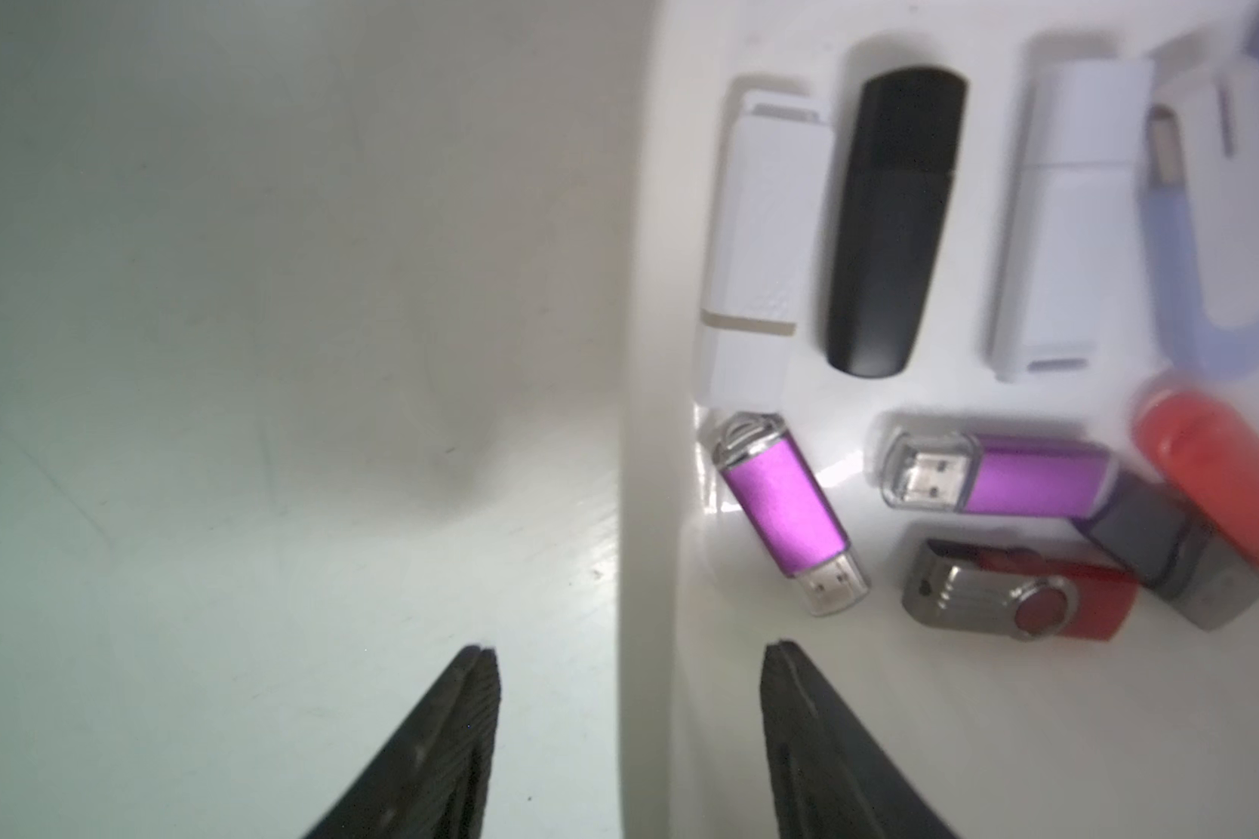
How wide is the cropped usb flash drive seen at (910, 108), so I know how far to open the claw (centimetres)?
1.8 cm

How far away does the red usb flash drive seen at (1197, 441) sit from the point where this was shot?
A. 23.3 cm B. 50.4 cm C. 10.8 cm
C.

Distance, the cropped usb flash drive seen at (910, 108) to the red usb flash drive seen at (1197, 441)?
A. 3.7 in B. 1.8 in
A.

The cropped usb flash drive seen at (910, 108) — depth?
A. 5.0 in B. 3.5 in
B.

